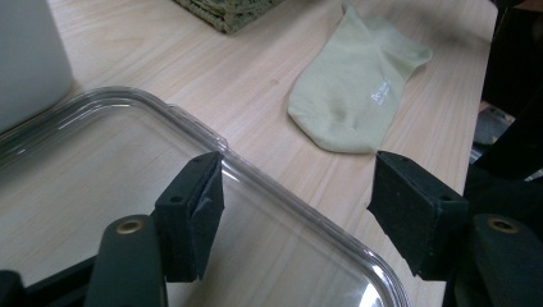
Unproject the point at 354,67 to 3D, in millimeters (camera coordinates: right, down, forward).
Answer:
(68, -72, 229)

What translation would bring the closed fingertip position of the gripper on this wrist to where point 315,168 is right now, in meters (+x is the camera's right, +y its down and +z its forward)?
(0.017, 0.001, 0.054)

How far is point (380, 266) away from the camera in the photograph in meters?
0.144

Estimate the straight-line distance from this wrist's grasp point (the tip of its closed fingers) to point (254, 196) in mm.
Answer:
41

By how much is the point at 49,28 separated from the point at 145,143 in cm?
6.3

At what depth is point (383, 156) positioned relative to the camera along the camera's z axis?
93mm

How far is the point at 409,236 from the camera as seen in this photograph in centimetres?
7.9

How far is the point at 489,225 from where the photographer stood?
0.064 meters

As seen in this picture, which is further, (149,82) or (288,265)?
(149,82)

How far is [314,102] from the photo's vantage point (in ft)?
0.637

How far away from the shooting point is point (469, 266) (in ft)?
0.210

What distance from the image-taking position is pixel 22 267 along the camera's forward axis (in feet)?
0.348

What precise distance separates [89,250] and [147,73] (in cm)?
10.6

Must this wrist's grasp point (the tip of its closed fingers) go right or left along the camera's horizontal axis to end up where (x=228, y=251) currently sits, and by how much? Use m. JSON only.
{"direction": "left", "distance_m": 0.030}

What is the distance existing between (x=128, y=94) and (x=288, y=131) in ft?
0.316

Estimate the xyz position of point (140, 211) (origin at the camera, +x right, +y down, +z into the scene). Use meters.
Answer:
(-0.061, 0.027, 0.128)

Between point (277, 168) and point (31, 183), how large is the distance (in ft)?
0.381

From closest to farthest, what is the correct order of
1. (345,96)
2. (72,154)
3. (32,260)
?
(32,260) < (72,154) < (345,96)

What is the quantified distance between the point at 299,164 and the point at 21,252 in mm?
132

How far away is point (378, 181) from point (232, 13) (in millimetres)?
160

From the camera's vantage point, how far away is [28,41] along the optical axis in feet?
0.369

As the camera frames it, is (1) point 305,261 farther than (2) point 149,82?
No

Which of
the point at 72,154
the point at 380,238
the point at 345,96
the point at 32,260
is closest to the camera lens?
the point at 32,260

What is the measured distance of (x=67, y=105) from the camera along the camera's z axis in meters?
0.142

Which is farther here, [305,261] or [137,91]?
[137,91]

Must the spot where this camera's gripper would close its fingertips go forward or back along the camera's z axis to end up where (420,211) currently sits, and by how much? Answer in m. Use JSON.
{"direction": "back", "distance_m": 0.040}

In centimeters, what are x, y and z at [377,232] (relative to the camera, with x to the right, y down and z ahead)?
(5.9, 4.4, 15.6)
